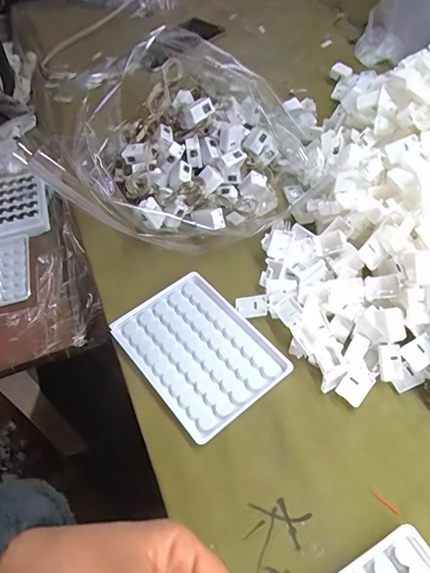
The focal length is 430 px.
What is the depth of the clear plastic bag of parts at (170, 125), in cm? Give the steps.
Edge pixels: (49, 75), (271, 224)
Real size ≈ 26.5 cm
Apparent size = √((271 - 49)² + (224 - 75)²) = 267 px
Depth = focal length · real size / apparent size = 430 · 26.5 / 267 = 42.7 cm
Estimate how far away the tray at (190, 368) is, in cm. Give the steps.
Edge pixels: (155, 294), (247, 409)
Real size ≈ 12.0 cm
Apparent size = √((247 - 155)² + (409 - 294)²) = 147 px
Depth = focal length · real size / apparent size = 430 · 12.0 / 147 = 35.1 cm
